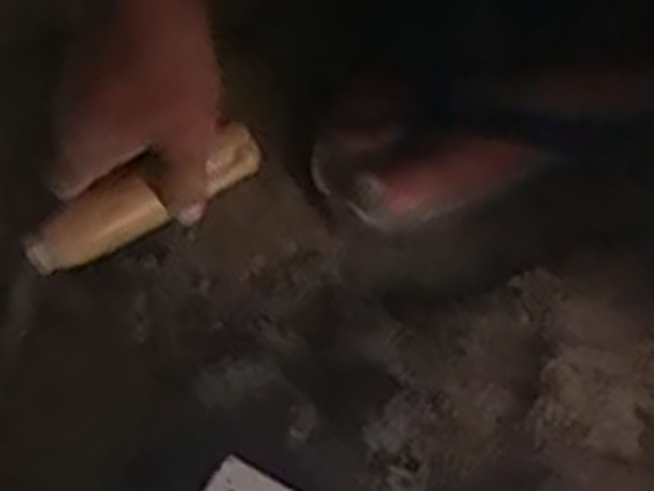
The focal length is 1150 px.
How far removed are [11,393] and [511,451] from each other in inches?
9.45

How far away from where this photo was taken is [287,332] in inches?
22.30

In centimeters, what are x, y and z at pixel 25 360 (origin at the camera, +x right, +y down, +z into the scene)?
(-14.7, 5.6, 56.3)

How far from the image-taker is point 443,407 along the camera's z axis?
0.548 m

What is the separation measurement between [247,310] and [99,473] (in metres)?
0.107

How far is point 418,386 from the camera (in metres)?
0.550

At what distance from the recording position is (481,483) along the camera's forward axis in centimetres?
53.4

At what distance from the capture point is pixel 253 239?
0.606m

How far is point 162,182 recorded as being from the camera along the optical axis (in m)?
0.540

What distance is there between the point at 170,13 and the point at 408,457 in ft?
0.744

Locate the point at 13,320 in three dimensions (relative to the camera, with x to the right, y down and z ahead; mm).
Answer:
(-155, 37, 569)

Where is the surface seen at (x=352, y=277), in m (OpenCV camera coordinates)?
(0.013, 0.016, 0.591)

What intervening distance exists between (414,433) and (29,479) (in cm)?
17.8

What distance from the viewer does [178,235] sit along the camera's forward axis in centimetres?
59.9

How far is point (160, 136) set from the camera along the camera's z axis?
0.521m

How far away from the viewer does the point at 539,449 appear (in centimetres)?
54.8

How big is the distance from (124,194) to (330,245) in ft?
0.367

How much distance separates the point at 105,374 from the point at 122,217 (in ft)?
0.252
